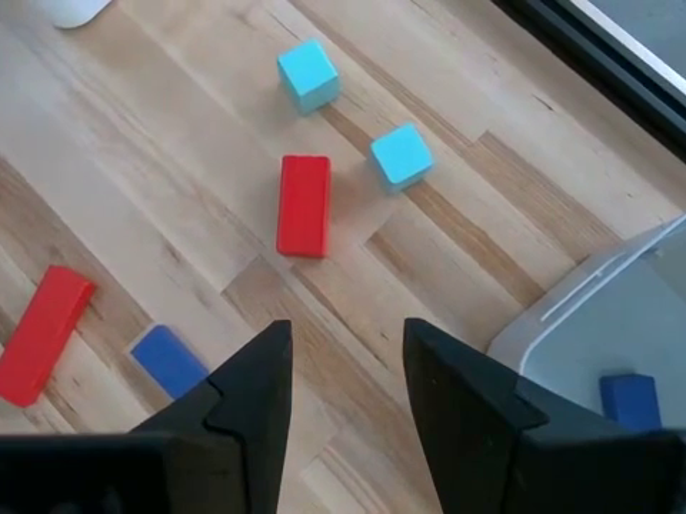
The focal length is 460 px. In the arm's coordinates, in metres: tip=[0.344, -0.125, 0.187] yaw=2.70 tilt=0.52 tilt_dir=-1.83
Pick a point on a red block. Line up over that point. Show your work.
Red block: at (35, 347)
Spot straight below the gripper: (357, 330)
Gap right in the image ≈ -0.207 m
Gap up in the image ≈ -0.011 m
Image right, in the arm's axes = (cos(yaw), sin(yaw)) = (cos(2.70), sin(2.70)) = (-0.904, 0.427)
Image up, in the arm's axes = (-sin(yaw), cos(yaw)) = (-0.427, -0.904)
Move = gap right · image right + gap up · image up = -0.207 · (-0.904, 0.427) + (-0.011) · (-0.427, -0.904) = (0.192, -0.078) m
Target = tip + move = (0.344, -0.125) + (0.192, -0.078) = (0.536, -0.203) m
Length of the move = √(0.192² + (-0.078)²) = 0.207 m
Lined up already (within 0.02 m)? 0.207 ≥ 0.02, so no
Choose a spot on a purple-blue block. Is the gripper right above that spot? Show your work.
Purple-blue block: at (162, 354)
Spot straight below the gripper: (357, 330)
Gap right in the image ≈ -0.124 m
Gap up in the image ≈ -0.016 m
Image right, in the arm's axes = (cos(yaw), sin(yaw)) = (cos(2.70), sin(2.70)) = (-0.904, 0.427)
Image up, in the arm's axes = (-sin(yaw), cos(yaw)) = (-0.427, -0.904)
Move = gap right · image right + gap up · image up = -0.124 · (-0.904, 0.427) + (-0.016) · (-0.427, -0.904) = (0.119, -0.038) m
Target = tip + move = (0.344, -0.125) + (0.119, -0.038) = (0.463, -0.163) m
Length of the move = √(0.119² + (-0.038)²) = 0.125 m
Lined up (within 0.02 m)? 0.125 ≥ 0.02, so no
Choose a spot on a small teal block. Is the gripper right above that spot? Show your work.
Small teal block: at (307, 72)
Spot straight below the gripper: (357, 330)
Gap right in the image ≈ -0.028 m
Gap up in the image ≈ 0.163 m
Image right, in the arm's axes = (cos(yaw), sin(yaw)) = (cos(2.70), sin(2.70)) = (-0.904, 0.427)
Image up, in the arm's axes = (-sin(yaw), cos(yaw)) = (-0.427, -0.904)
Move = gap right · image right + gap up · image up = -0.028 · (-0.904, 0.427) + 0.163 · (-0.427, -0.904) = (-0.044, -0.159) m
Target = tip + move = (0.344, -0.125) + (-0.044, -0.159) = (0.300, -0.284) m
Length of the move = √((-0.044)² + (-0.159)²) = 0.165 m
Lined up (within 0.02 m)? 0.165 ≥ 0.02, so no
